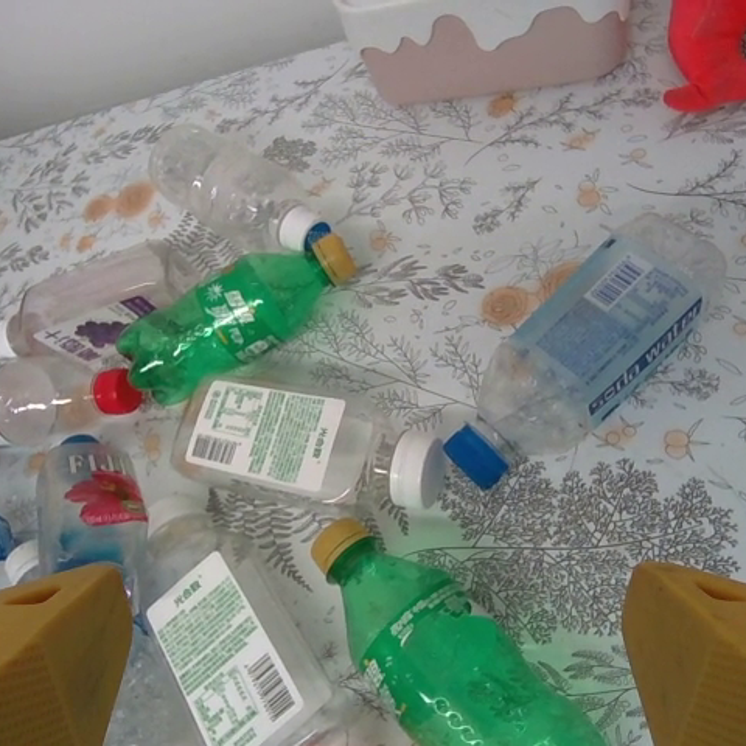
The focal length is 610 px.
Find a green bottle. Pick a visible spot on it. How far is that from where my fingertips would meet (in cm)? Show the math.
Where the fingertips would meet: pixel (376, 594), depth ≈ 9.4 cm
Green bottle: pixel (459, 684), depth ≈ 24.8 cm
Forward = object depth - fingertip depth = 24.8 - 9.4 = 15.4 cm
Right of the fingertips ≈ 3.5 cm
Down from the fingertips ≈ 9.3 cm
Distance = √(forward² + right² + down²) = √(15.4² + 3.5² + 9.3²) = 18.3 cm
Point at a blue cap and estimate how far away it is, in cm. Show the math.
Location: (476, 457)
Opposite edges: (453, 435), (498, 480)
Size in pixels = √((498 - 453)² + (480 - 435)²) = 64 px
Actual size ≈ 3.1 cm
Depth = focal length × actual size / size in pixels = 610 × 3.1 / 64 = 29.5 cm
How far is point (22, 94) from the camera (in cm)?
66.6
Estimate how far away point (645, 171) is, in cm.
37.5
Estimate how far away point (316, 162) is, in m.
0.48
